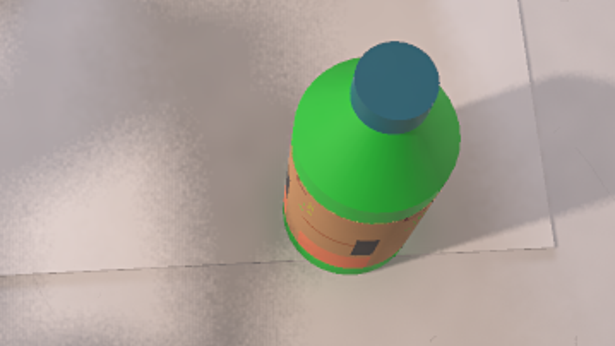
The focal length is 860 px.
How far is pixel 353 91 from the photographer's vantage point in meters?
0.304

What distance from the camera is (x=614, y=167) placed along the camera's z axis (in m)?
0.471

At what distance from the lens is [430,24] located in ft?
1.607

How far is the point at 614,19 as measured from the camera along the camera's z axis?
50.2cm

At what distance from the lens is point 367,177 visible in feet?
1.070
